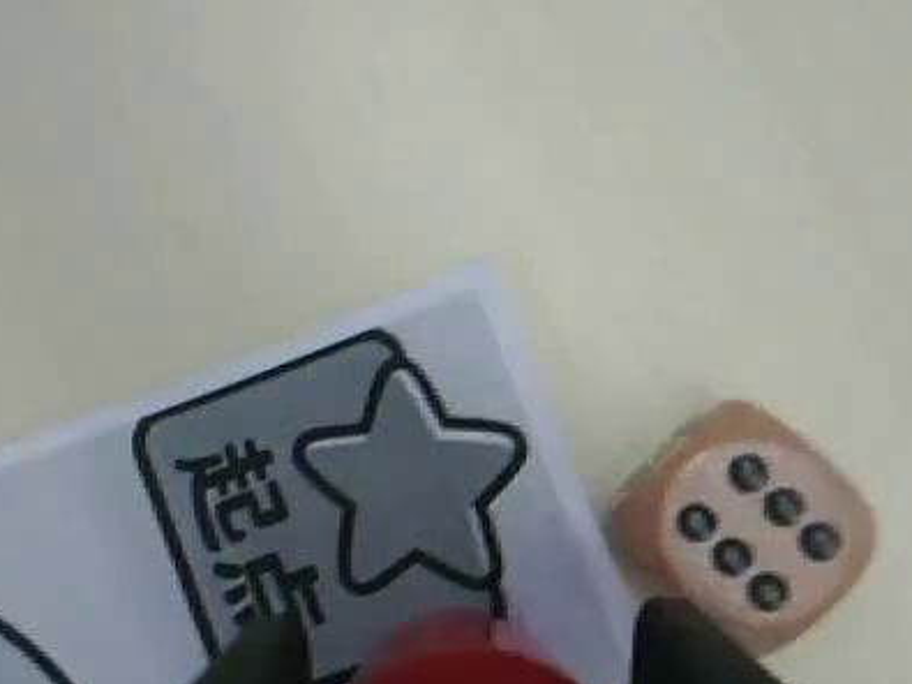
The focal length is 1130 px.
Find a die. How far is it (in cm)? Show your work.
Location: (746, 525)
Edge pixels: (664, 443), (829, 608)
Size in pixels = √((829 − 664)² + (608 − 443)²) = 233 px
Actual size ≈ 3.1 cm
Depth = focal length × actual size ÷ size in pixels = 1130 × 3.1 ÷ 233 = 15.0 cm
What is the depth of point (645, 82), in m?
0.191
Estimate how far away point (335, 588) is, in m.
0.190
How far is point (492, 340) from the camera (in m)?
0.190
